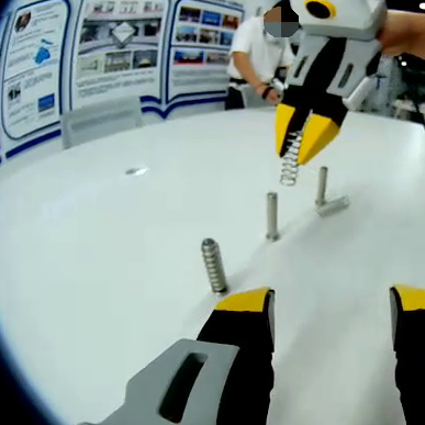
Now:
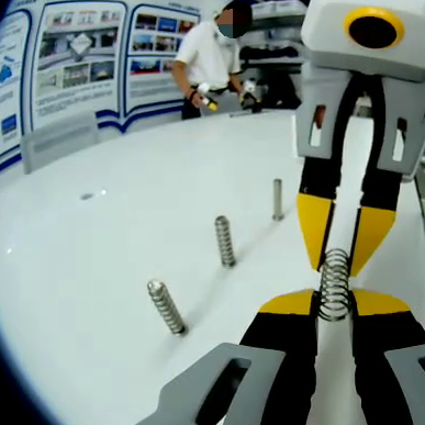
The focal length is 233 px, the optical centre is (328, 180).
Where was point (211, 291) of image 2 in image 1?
[254, 259]
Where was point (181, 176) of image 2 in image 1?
[228, 160]
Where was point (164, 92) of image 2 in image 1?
[207, 83]
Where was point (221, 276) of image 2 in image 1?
[264, 246]
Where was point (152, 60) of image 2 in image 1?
[195, 52]
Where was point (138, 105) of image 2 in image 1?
[181, 94]
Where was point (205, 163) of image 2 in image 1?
[252, 150]
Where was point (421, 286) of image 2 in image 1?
out of view
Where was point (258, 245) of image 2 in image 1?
[301, 225]
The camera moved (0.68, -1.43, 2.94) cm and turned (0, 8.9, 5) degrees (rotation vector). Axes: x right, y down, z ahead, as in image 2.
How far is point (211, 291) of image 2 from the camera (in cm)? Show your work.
In image 1: (254, 259)
Lens distortion: too large to triangulate
Estimated depth ≈ 18.5 cm
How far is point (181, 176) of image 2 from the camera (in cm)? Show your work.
In image 1: (228, 160)
Lens distortion: too large to triangulate
Estimated depth ≈ 42.2 cm
